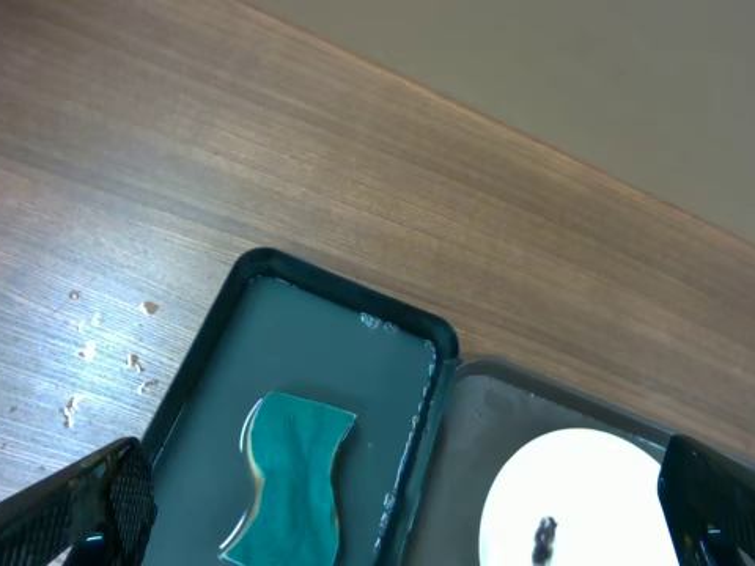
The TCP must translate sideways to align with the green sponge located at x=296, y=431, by 7.8cm left.
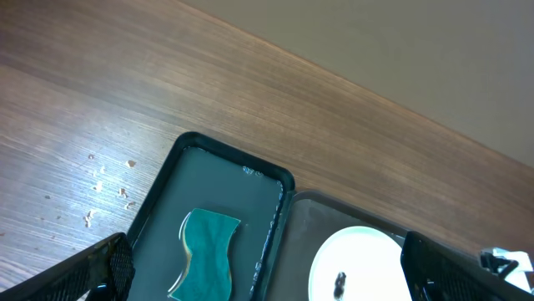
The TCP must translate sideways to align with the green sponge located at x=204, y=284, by 7.7cm left.
